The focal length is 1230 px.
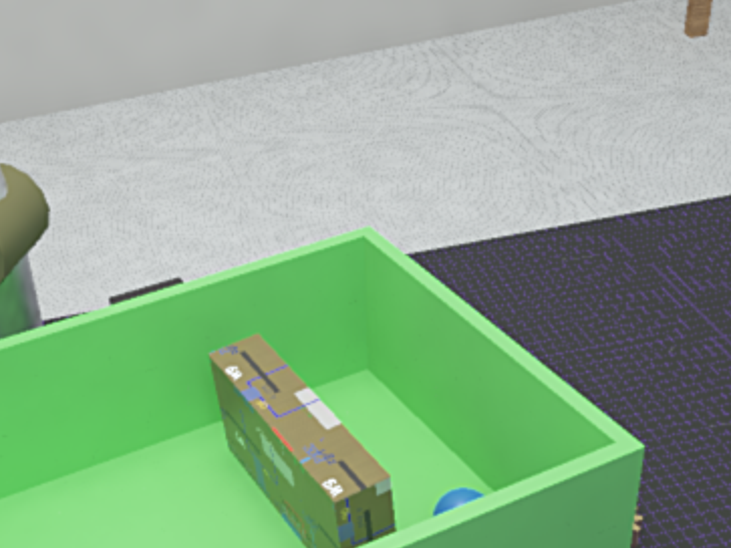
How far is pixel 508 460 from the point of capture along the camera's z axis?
2.611ft

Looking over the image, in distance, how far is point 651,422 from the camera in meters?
0.89

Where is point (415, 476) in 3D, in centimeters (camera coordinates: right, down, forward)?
(3.5, 13.9, 84.1)

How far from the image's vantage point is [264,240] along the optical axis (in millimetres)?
2516

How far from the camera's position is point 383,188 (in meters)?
2.70

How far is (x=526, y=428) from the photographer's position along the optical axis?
76.5cm

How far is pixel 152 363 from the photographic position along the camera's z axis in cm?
84.5

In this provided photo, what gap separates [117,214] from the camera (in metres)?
2.63

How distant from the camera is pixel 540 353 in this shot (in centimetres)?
97.0

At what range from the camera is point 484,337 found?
30.72 inches

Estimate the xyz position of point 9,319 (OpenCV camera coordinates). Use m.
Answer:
(-0.247, 0.031, 0.840)

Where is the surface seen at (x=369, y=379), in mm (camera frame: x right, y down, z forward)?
(3, 81, 940)
